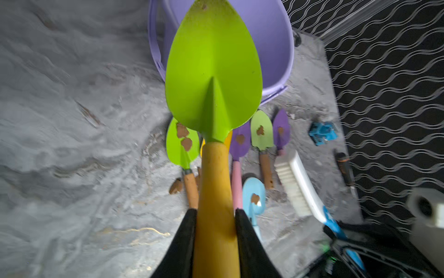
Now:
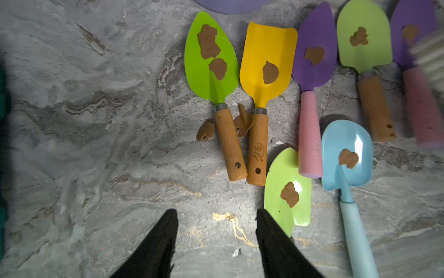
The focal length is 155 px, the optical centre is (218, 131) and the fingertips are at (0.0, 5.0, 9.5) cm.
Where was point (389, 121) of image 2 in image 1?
[271, 179]
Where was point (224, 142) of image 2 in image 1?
[190, 196]
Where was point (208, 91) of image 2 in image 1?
[179, 159]
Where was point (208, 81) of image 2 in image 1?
[180, 152]
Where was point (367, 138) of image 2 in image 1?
[263, 187]
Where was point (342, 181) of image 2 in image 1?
[252, 212]
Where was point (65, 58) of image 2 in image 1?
[59, 128]
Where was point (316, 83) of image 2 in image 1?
[240, 155]
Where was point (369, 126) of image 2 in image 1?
[264, 180]
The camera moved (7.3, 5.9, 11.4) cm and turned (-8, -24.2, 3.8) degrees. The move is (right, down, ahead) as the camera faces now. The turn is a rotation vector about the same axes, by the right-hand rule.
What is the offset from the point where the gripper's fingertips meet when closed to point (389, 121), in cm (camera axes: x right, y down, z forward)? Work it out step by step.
Same point in image 1: (271, 179)
Lens distortion: small, but non-square pixels can throw off triangulation
Depth by eye ≈ 18.9 cm
Right of the camera = (x - centre x) · depth / focal length = (389 - 218) · 18.9 / 155 = 20.9 cm
Down from the camera = (y - centre y) · depth / focal length = (121 - 131) · 18.9 / 155 = -1.2 cm
From the fingertips = (right, down, depth) - fingertips = (20.9, -1.2, 18.9) - (0.0, 5.0, 9.5) = (20.9, -6.2, 9.4) cm
Between the fingers? no
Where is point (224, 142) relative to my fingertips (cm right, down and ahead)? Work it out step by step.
Same point in image 1: (190, 196)
Lens distortion: small
With the camera's turn undone = (190, 196) rotated by (8, 24.2, -3.8) degrees = (260, 172)
Shift in x = 260 - 224 = 36 px
Pixels from centre = 260 - 218 = 42 px
Depth = (focal length · move right - pixels from centre · move ahead) / shift = (155 · 7.3 - 42 · 11.4) / 36 = (1131.5 - 478.8) / 36 = 652.7 / 36 = 18.1 cm
Right of the camera ≈ 0.7 cm
Down from the camera ≈ 1.1 cm
From the fingertips = (right, down, depth) - fingertips = (0.7, 1.1, 18.1) - (0.0, 5.0, 9.5) = (0.7, -3.9, 8.6) cm
Between the fingers? no
